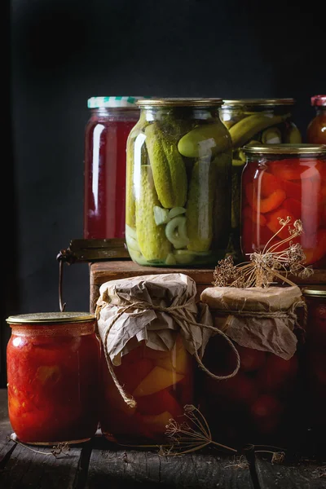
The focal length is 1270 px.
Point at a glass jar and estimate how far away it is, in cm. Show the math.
Location: (178, 183)
Edges: (174, 265), (181, 99)
Size in the image = √((181 - 174)² + (265 - 99)²) = 166 px
Actual size ≈ 17.8 cm
Depth = focal length × actual size / size in the image = 1270 × 17.8 / 166 = 136.2 cm
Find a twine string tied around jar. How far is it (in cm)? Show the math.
Location: (178, 318)
Edges: (103, 342), (227, 337)
Size in the image = √((227 - 103)² + (342 - 337)²) = 124 px
Actual size ≈ 12.1 cm
Depth = focal length × actual size / size in the image = 1270 × 12.1 / 124 = 123.9 cm
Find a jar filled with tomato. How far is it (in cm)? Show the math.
Location: (147, 354)
Edges: (135, 443), (158, 275)
Size in the image = √((158 - 135)² + (443 - 275)²) = 170 px
Actual size ≈ 16.5 cm
Depth = focal length × actual size / size in the image = 1270 × 16.5 / 170 = 123.3 cm
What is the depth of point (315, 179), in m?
1.334
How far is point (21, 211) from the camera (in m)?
1.674
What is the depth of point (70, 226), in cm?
167.2
